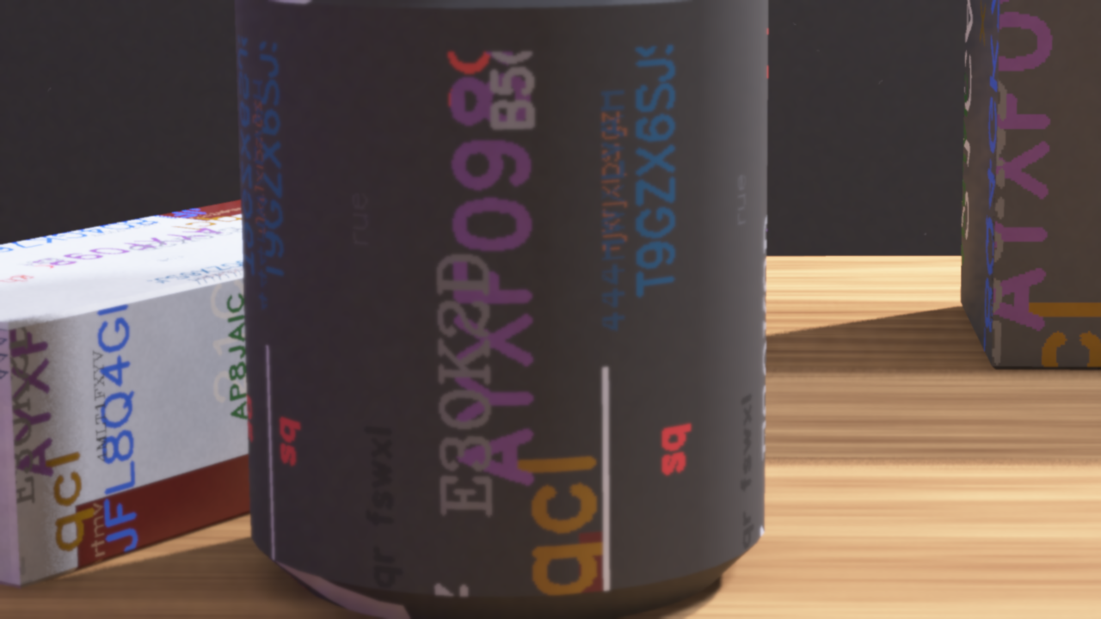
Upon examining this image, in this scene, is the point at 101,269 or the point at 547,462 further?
the point at 101,269

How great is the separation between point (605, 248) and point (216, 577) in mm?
79

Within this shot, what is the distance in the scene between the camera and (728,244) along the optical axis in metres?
0.355

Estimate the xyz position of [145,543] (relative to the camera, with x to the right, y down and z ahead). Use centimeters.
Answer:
(-5.8, 3.4, 39.2)

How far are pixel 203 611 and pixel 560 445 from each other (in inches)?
2.19

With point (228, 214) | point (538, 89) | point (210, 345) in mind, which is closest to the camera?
point (538, 89)

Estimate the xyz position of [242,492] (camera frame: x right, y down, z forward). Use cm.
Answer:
(-4.6, 2.7, 40.9)

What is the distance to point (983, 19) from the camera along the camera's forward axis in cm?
52.4

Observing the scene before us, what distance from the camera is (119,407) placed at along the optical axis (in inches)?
15.16

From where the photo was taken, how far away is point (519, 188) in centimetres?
33.8

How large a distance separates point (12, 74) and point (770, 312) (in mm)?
428

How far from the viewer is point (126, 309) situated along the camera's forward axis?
38.4 centimetres

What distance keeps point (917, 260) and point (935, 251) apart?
31.2cm

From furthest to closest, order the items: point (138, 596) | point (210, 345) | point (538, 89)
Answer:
point (210, 345) > point (138, 596) > point (538, 89)

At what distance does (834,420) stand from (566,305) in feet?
0.449

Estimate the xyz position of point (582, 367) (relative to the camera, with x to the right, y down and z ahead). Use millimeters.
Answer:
(4, 7, 344)

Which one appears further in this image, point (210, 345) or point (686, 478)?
point (210, 345)

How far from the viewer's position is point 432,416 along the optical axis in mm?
344

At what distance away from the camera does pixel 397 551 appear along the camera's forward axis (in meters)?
0.349

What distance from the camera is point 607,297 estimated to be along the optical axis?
1.125 ft

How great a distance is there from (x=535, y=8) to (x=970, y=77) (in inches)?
9.16

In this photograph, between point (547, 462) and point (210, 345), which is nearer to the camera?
point (547, 462)

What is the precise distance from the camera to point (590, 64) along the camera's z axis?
337 millimetres
